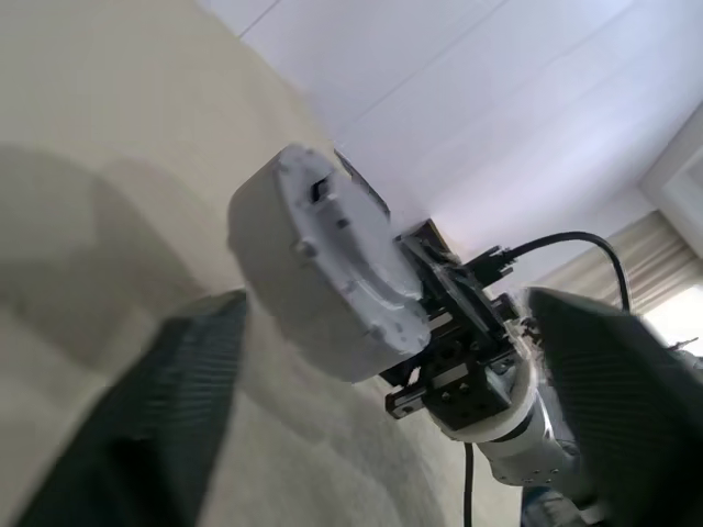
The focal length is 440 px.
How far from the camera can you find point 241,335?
0.098 metres

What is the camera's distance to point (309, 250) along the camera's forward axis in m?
0.129

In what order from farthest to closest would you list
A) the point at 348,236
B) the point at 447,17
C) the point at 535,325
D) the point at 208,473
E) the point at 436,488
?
the point at 447,17, the point at 436,488, the point at 348,236, the point at 535,325, the point at 208,473

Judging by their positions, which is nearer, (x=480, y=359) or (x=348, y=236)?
(x=348, y=236)

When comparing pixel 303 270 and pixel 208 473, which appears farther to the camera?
pixel 303 270

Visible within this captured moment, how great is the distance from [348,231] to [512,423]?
142 millimetres

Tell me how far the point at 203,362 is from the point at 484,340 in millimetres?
160

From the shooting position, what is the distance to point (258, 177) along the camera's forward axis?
0.479ft

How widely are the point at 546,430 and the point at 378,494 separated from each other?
0.358 feet

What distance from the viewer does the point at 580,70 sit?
39.65 inches

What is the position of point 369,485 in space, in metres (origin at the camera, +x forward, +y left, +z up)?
(0.263, -0.011, -0.136)

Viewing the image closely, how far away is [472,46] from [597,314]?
0.936m

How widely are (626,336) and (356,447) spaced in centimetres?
23.0

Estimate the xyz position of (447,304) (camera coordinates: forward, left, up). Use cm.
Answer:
(19.1, -4.3, -1.8)

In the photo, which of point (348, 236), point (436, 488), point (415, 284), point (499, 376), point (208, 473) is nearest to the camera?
point (208, 473)

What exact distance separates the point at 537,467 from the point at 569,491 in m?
0.027

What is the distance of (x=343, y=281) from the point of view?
0.438ft

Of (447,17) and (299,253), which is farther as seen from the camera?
(447,17)

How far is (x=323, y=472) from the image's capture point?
23.2 cm

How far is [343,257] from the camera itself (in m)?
0.141

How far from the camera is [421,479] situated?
33.2 cm

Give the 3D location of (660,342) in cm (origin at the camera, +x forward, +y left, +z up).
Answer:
(7.0, -5.1, -1.3)

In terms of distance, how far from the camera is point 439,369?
214 millimetres
